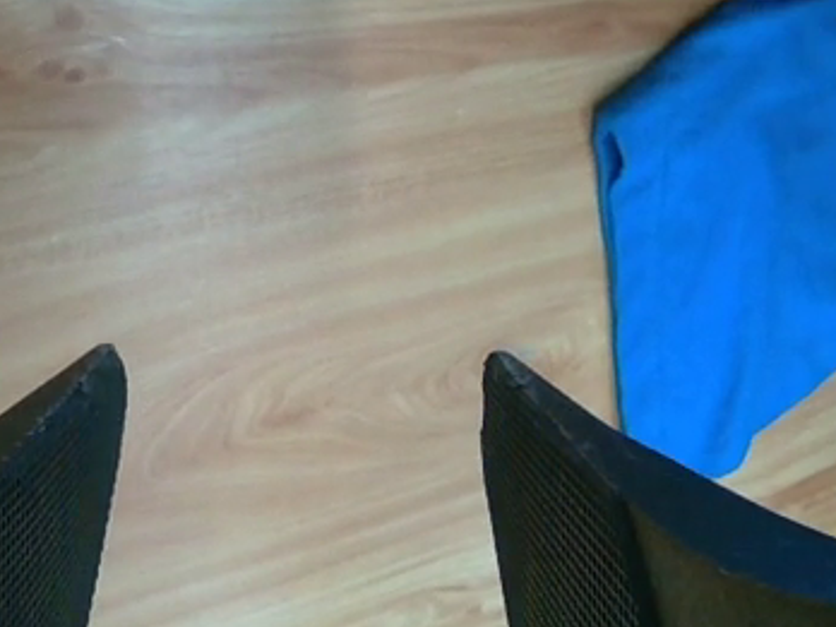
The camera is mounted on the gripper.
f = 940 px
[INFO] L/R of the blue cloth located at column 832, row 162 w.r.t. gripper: right
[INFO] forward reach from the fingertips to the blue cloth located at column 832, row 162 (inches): 5.8
